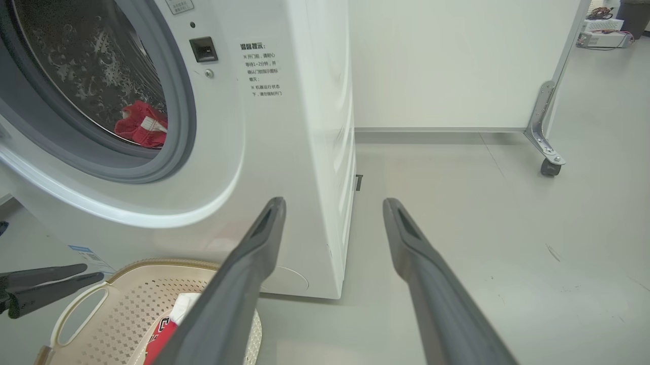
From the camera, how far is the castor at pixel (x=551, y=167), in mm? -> 680
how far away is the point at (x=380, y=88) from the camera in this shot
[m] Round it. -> 0.78
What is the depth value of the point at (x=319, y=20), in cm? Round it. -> 29
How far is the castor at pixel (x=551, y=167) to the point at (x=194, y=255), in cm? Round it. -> 92
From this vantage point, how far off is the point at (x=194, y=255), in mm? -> 416
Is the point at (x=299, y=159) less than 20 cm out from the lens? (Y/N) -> N
